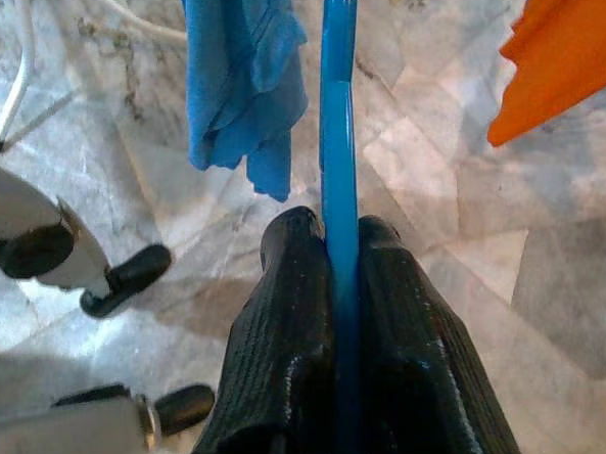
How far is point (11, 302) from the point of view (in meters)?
0.740

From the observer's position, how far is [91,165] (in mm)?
826

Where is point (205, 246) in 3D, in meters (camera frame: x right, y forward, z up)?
(-0.181, 0.769, -0.038)

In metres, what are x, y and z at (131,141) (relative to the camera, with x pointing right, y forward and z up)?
(-0.354, 0.845, 0.176)

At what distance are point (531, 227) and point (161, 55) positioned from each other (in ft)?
2.840

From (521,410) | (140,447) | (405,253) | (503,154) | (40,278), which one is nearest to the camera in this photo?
(405,253)

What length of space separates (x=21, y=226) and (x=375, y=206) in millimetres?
587

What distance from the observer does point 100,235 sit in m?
0.776

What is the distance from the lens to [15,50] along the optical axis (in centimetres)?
92.9

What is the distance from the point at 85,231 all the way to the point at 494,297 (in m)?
0.683

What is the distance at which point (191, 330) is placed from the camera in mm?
718

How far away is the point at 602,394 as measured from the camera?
703 millimetres

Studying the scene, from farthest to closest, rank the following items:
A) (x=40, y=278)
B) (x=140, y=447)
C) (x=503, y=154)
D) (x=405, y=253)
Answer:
(x=503, y=154) → (x=40, y=278) → (x=140, y=447) → (x=405, y=253)

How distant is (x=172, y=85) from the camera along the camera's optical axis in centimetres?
89.2

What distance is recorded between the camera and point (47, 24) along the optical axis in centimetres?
95.2

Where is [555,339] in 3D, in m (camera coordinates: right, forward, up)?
(0.448, 0.733, -0.201)

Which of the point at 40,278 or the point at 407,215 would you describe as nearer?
the point at 40,278

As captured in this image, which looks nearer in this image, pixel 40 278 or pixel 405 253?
pixel 405 253

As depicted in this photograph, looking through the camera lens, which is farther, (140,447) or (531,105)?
(531,105)

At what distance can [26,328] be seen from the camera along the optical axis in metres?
0.723

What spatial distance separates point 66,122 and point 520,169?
37.55 inches

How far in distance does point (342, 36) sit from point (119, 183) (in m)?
0.816

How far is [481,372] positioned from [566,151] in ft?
3.231
